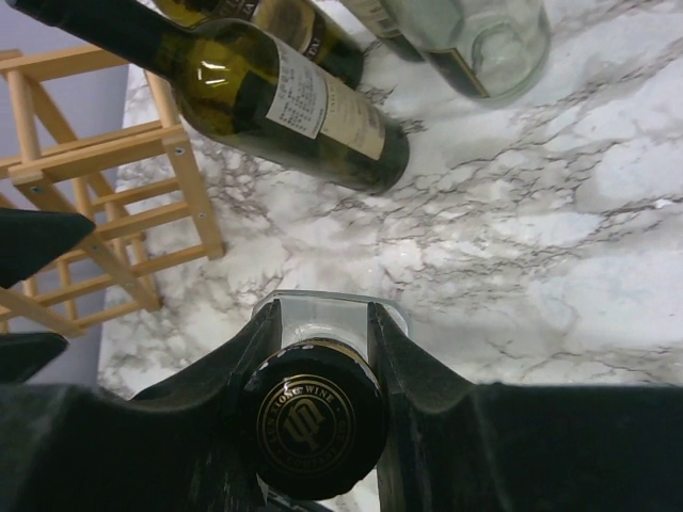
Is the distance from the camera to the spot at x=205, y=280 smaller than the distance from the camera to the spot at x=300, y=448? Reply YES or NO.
NO
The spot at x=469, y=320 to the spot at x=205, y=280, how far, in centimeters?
34.8
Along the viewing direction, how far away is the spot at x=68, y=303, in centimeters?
57.7
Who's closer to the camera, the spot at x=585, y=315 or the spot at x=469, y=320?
spot at x=585, y=315
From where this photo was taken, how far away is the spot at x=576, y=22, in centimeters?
31.4
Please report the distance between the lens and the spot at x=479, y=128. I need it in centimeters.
35.2
